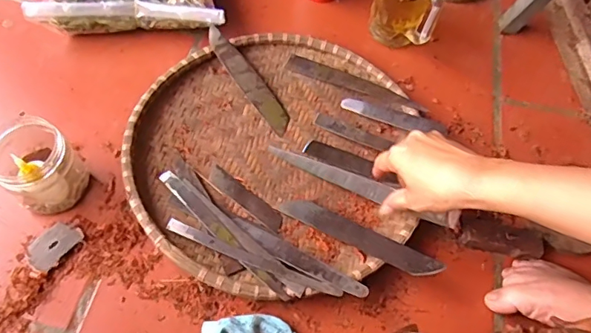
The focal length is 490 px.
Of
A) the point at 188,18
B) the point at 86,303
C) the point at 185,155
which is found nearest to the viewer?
the point at 86,303

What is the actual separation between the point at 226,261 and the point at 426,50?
408mm

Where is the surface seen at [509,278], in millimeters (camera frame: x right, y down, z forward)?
(219, 114, 500)

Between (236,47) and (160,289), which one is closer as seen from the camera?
(160,289)

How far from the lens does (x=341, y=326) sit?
1.583 feet

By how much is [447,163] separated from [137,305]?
12.72 inches

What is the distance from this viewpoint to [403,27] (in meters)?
0.66

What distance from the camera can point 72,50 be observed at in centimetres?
64.5

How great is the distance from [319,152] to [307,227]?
0.327 ft

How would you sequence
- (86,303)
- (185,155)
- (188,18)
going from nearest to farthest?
(86,303) → (185,155) → (188,18)

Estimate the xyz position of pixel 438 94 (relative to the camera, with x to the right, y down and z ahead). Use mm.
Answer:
(187, -95, 641)

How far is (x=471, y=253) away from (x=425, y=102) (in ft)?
0.67

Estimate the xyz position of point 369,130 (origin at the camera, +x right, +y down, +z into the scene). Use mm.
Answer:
(91, -44, 603)

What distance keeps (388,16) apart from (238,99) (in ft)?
0.76

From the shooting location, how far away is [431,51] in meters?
0.68

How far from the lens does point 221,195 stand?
0.54 meters

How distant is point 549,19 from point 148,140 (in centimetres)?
57.0

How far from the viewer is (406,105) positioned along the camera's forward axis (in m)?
0.60

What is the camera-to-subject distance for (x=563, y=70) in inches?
26.50

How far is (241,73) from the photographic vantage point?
2.031ft

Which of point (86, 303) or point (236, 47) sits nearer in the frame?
point (86, 303)

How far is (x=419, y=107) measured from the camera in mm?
596

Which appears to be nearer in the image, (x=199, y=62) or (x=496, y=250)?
(x=496, y=250)
